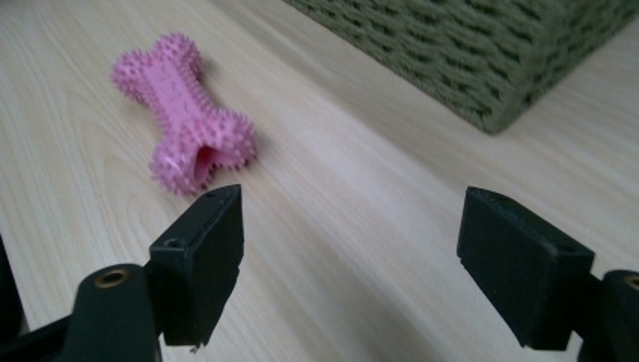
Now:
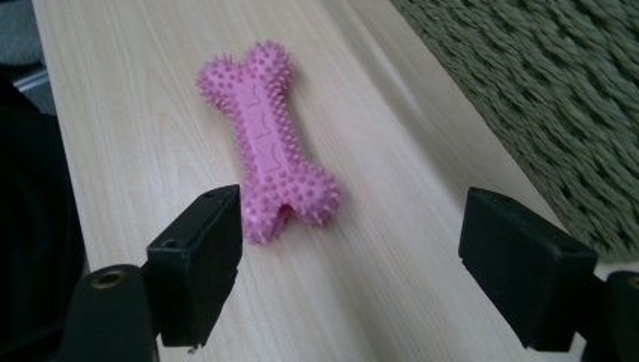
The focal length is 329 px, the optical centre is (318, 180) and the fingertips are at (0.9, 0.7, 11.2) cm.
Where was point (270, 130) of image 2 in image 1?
[180, 93]
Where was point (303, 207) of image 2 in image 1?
[218, 141]
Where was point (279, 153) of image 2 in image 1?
[191, 106]
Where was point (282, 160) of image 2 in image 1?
[194, 111]
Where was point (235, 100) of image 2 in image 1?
[147, 79]
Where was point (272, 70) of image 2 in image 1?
[178, 52]
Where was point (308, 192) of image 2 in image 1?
[221, 128]
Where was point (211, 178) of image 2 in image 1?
[138, 161]
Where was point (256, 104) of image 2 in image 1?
[167, 78]
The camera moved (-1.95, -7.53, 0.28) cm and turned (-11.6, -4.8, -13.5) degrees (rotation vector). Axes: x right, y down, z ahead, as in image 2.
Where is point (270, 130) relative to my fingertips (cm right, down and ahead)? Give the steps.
Match in image 1: (180, 93)
Lens distortion: small
Without the rotation = (180, 93) rotated by (11.6, 4.8, 13.5) degrees = (234, -8)
Shift in y = -8 - 130 = -138 px
Pixels from centre = -8 - 180 = -188 px
Depth = (focal length * move down - pixels from centre * move ahead) / shift = (329 * (-7.53) - (-188) * 0.28) / (-138) = (-2477.37 - (-52.64)) / (-138) = -2424.73 / (-138) = 17.6 cm
Right of the camera = (x - centre x) * depth / focal length = (270 - 318) * 17.6 / 329 = -2.6 cm
Down from the camera = (y - centre y) * depth / focal length = (130 - 180) * 17.6 / 329 = -2.7 cm
Offset = (right, down, depth) - fingertips = (-2.6, -2.7, 17.6) - (0.9, 0.7, 11.2) = (-3.5, -3.4, 6.4) cm
Between the fingers? no
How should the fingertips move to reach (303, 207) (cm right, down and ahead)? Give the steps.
Match in image 1: (218, 141)
Lens distortion: small
Without the rotation = (218, 141) rotated by (11.6, 4.8, 13.5) degrees = (263, 53)
Shift in y = 53 - 207 = -154 px
Pixels from centre = 53 - 180 = -127 px
Depth = (focal length * move down - pixels from centre * move ahead) / shift = (329 * (-7.53) - (-127) * 0.28) / (-154) = (-2477.37 - (-35.56)) / (-154) = -2441.81 / (-154) = 15.9 cm
Right of the camera = (x - centre x) * depth / focal length = (303 - 318) * 15.9 / 329 = -0.7 cm
Down from the camera = (y - centre y) * depth / focal length = (207 - 180) * 15.9 / 329 = 1.3 cm
Offset = (right, down, depth) - fingertips = (-0.7, 1.3, 15.9) - (0.9, 0.7, 11.2) = (-1.6, 0.6, 4.7) cm
Between the fingers? no
